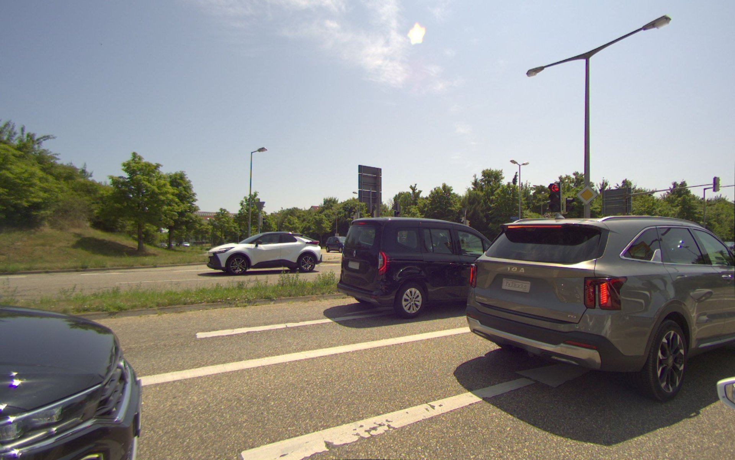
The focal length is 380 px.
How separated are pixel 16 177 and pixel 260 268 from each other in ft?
66.9

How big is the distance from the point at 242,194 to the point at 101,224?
13.5 meters

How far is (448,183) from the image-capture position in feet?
203

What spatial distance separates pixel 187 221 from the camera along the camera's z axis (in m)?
37.0

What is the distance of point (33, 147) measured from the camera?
3129 centimetres

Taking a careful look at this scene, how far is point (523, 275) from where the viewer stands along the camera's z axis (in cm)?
373

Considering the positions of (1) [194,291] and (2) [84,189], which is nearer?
(1) [194,291]

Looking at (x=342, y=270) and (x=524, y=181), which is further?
(x=524, y=181)

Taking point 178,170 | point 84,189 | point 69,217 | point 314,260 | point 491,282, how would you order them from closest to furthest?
point 491,282 < point 314,260 < point 69,217 < point 84,189 < point 178,170

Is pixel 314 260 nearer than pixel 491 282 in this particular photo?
No

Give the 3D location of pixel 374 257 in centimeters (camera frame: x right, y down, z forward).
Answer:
(8, 42, 656)

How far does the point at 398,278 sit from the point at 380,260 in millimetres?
747

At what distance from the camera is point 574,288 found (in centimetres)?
336

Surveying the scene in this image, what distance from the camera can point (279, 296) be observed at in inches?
320

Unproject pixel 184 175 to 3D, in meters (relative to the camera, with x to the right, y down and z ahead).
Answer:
(-19.09, -5.61, 38.76)

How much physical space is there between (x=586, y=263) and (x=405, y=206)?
65.8m

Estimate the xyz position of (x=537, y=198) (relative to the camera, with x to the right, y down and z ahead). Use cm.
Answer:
(2658, -525, 5987)

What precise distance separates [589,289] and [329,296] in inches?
241

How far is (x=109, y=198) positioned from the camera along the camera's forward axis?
1050 inches

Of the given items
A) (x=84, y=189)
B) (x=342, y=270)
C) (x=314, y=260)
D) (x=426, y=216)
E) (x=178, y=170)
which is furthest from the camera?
(x=426, y=216)

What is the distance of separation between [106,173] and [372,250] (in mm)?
26873

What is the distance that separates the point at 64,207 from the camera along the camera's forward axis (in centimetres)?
2889

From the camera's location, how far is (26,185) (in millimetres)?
21071
